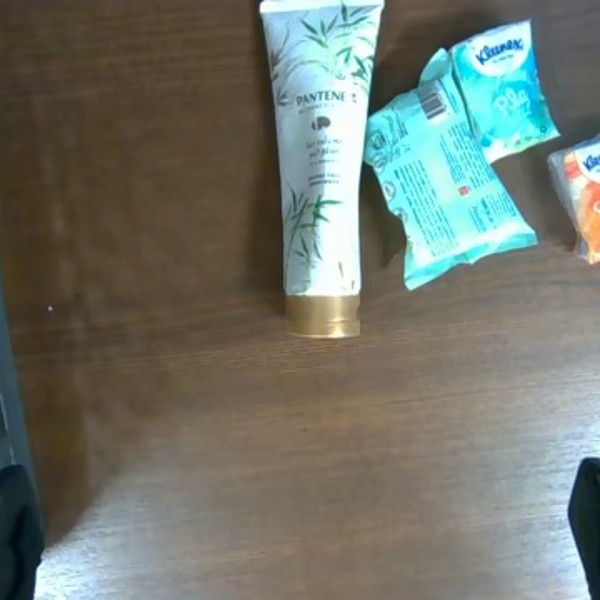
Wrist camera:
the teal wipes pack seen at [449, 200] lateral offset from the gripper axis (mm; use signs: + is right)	85
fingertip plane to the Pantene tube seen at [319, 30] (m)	0.30
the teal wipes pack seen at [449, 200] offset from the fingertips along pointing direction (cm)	25
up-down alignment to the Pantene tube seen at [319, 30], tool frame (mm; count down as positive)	-75
